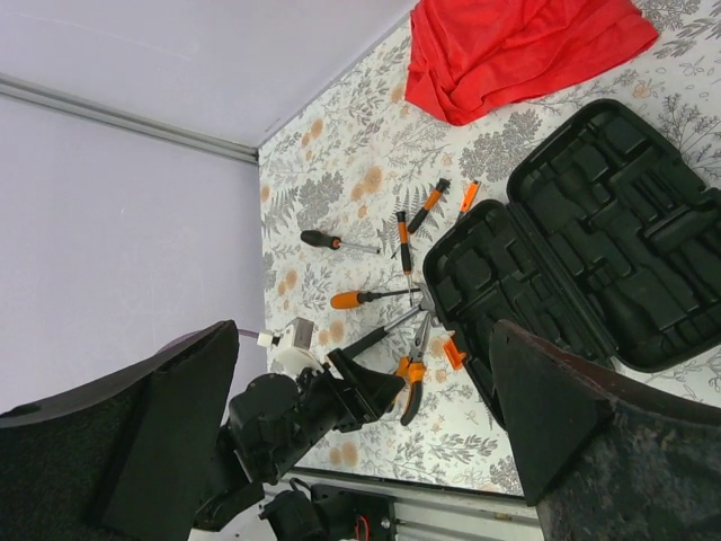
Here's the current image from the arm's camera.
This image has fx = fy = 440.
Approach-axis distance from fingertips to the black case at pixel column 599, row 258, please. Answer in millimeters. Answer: roughly 210 mm
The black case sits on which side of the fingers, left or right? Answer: right
